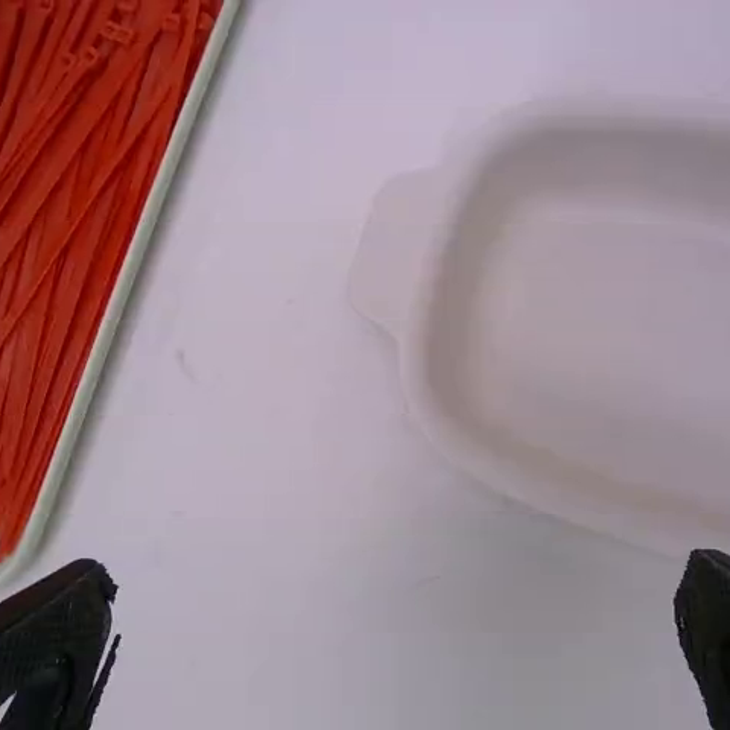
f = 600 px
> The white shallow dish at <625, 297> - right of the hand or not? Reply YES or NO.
YES
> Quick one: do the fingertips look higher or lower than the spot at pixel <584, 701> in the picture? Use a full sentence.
The fingertips are higher in the picture.
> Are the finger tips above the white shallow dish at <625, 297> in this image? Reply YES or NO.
NO.
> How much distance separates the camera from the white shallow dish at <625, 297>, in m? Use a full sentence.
The camera depth at the white shallow dish at <625, 297> is 0.232 metres.
